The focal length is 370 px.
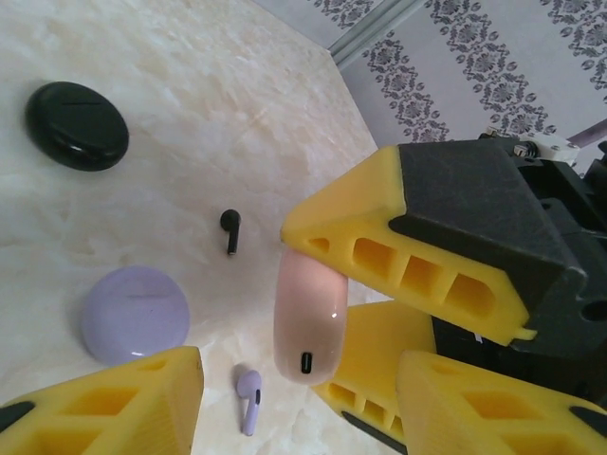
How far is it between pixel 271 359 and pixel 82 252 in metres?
0.130

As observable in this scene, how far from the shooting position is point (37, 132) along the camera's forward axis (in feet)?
0.576

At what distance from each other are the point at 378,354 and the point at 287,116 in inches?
13.41

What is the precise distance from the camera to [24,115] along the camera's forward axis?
0.186 m

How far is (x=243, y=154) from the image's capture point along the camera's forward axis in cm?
32.1

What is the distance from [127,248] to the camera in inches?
7.79

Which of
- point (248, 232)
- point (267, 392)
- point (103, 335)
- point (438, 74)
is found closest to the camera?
point (103, 335)

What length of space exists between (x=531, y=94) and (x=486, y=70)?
0.082 meters

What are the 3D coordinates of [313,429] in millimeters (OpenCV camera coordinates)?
(11, 130, 242)

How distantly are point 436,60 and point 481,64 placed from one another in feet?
0.248

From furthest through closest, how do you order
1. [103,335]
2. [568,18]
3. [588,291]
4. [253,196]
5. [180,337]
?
[568,18] > [253,196] > [180,337] > [103,335] > [588,291]

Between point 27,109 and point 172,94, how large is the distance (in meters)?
0.120

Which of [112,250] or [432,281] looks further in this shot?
[112,250]

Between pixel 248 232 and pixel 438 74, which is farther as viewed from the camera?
pixel 438 74

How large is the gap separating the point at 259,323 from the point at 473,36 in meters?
0.623

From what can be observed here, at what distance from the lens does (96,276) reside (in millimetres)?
179

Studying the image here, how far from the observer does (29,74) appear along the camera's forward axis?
19.9 cm

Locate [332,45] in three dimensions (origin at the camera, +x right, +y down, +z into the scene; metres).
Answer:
(0.068, -0.358, 0.716)

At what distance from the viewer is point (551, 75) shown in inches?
22.13

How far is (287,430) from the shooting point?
0.739 ft

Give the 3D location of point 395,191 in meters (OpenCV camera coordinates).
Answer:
(0.023, -0.009, 0.086)

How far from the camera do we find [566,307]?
2.86 inches

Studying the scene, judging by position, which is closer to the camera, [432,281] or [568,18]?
[432,281]
